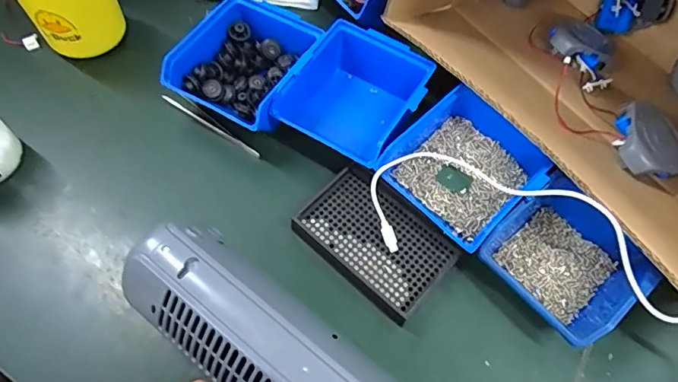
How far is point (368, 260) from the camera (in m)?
0.413
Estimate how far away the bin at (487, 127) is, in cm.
43.6
